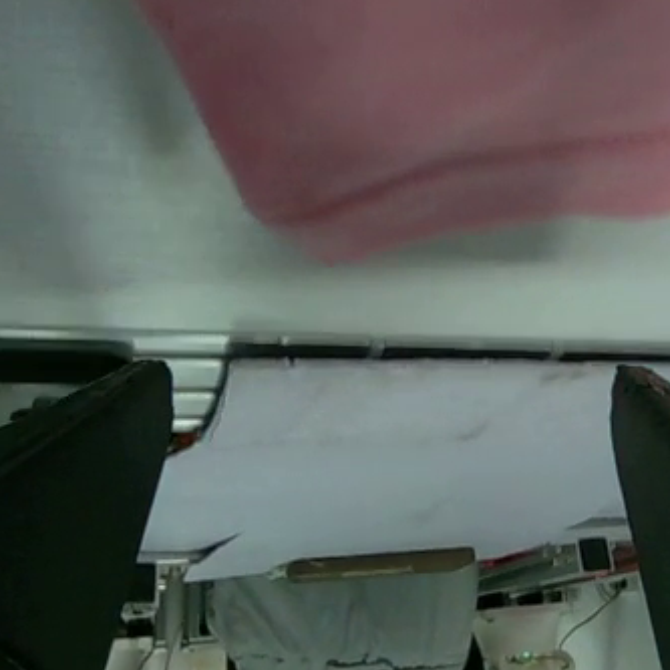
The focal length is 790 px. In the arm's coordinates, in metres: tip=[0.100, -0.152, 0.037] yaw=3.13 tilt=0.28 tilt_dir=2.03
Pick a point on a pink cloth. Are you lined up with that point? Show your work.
Pink cloth: pixel (437, 13)
Spot straight below the gripper: (372, 256)
Gap right in the picture ≈ 0.011 m
Gap up in the picture ≈ 0.068 m
Picture right, in the arm's axes = (cos(yaw), sin(yaw)) = (cos(3.13), sin(3.13)) = (-1.000, 0.012)
Picture up, in the arm's axes = (-sin(yaw), cos(yaw)) = (-0.012, -1.000)
Move = gap right · picture right + gap up · picture up = 0.011 · (-1.000, 0.012) + 0.068 · (-0.012, -1.000) = (-0.012, -0.068) m
Target = tip + move = (0.100, -0.152) + (-0.012, -0.068) = (0.088, -0.220) m
Length of the move = √((-0.012)² + (-0.068)²) = 0.069 m
Lined up (within 0.02 m)? 0.069 ≥ 0.02, so no
